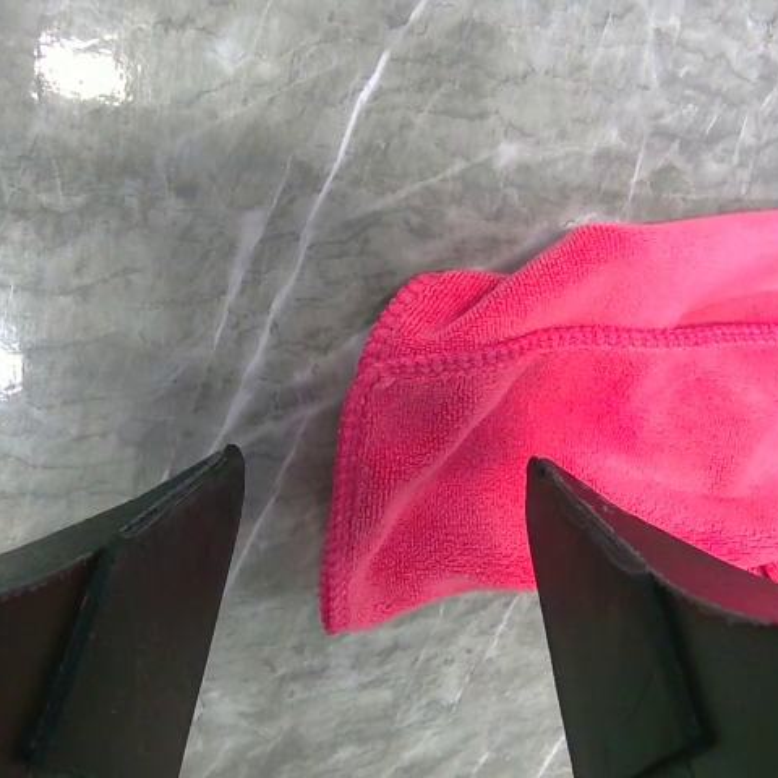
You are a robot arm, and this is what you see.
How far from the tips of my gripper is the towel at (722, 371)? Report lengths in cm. 11.5 centimetres.
